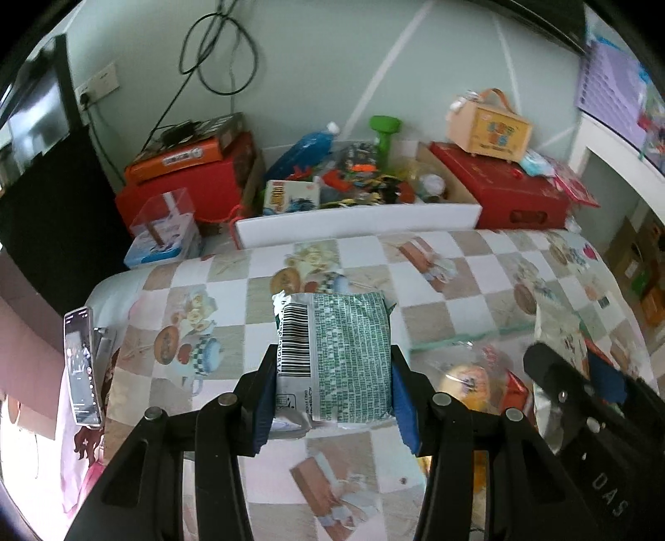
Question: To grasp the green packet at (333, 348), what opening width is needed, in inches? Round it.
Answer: Around 2 in.

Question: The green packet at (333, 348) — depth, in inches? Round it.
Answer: Around 4 in.

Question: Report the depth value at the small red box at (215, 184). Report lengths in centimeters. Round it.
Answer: Around 41 cm.

